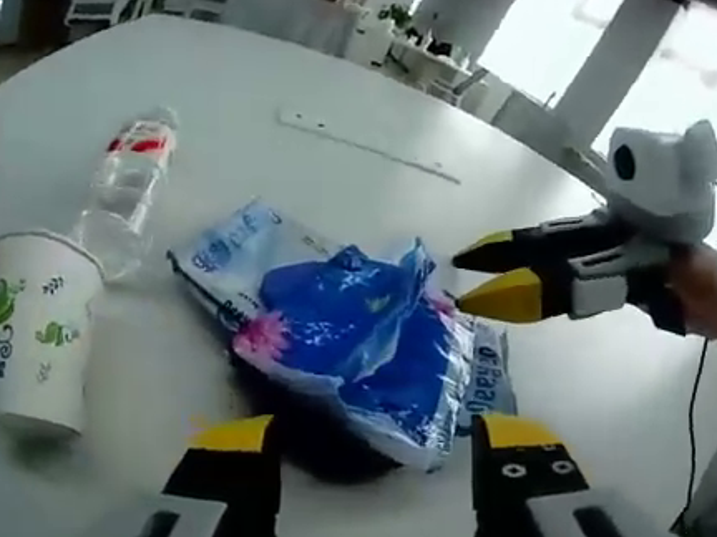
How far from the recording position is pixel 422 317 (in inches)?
7.89

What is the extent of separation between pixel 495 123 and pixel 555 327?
208.8 centimetres

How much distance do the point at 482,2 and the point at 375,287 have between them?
5494 millimetres

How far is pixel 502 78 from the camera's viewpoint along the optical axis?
132.10 inches

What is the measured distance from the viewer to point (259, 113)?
41.3 cm

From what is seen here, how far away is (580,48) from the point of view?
7.755ft

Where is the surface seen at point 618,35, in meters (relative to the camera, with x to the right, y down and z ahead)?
(2.247, -2.057, 1.887)

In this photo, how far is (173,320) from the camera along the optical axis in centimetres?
18.3

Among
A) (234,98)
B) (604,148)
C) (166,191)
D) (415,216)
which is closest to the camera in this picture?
(166,191)

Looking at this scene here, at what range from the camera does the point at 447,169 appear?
53.9 centimetres

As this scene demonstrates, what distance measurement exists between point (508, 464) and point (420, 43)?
3612mm

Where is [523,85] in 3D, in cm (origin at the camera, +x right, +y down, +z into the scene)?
(175.1, -197.4, 306.7)

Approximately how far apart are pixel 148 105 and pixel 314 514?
43.2cm

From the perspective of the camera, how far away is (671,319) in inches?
6.22

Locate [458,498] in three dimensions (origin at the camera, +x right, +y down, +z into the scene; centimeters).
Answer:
(5.9, 14.0, 17.2)

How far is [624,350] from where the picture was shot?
397 mm

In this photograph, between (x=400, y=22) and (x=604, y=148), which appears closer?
(x=604, y=148)

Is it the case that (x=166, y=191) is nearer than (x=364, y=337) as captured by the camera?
No

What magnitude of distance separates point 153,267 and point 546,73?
3835mm

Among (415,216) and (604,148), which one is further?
(604,148)

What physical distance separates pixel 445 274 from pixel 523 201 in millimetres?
401

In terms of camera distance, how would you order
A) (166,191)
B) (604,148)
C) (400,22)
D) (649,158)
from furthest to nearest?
(400,22) → (604,148) → (166,191) → (649,158)

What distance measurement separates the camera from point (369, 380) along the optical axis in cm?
15.8
